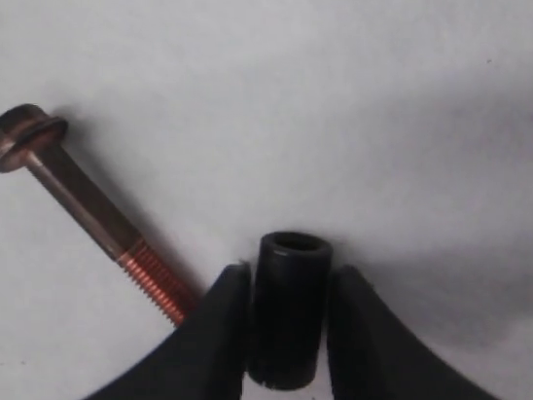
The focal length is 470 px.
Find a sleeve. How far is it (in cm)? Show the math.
Position in the image: (291, 316)
Edges: (277, 390), (298, 232)
Apparent size = sqrt((298 - 277)^2 + (390 - 232)^2) = 159 px
Real size: about 3.6 cm
Distance = focal length * real size / apparent size = 470 * 3.6 / 159 = 10.6 cm
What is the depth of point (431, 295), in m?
0.121
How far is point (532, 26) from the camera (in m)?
0.110
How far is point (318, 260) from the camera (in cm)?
10.8
